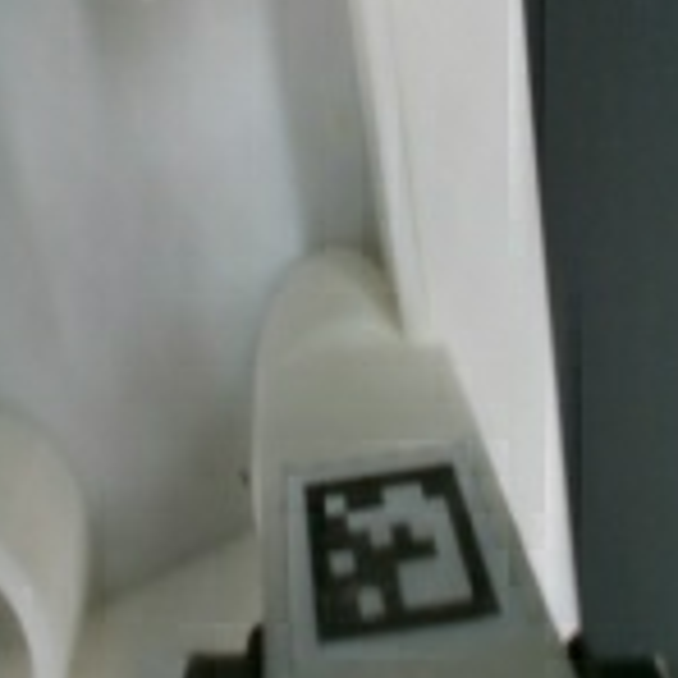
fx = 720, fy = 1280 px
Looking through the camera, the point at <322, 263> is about 14.2cm away.
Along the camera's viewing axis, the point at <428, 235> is 11.9cm out.
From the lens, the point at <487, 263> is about 12.0cm away.
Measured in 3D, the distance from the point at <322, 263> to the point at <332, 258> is 0.2cm.
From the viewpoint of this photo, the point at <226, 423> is 15.0cm away.
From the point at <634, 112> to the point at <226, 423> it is 9.2cm.
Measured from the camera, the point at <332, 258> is 14.2cm away.
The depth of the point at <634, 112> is 14.8cm.
